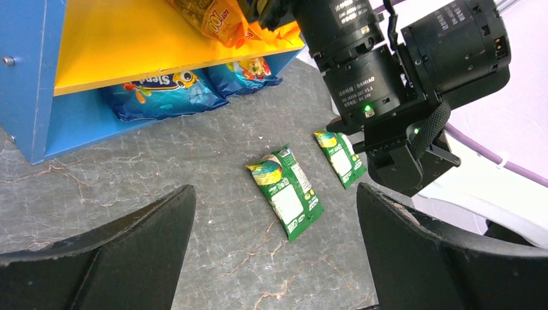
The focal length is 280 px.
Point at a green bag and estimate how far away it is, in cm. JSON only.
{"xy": [280, 177], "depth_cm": 52.9}
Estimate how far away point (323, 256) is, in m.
0.54
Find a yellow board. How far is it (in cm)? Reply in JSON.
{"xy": [130, 41], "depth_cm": 31.3}
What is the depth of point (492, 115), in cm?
81.6
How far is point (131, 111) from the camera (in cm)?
37.9
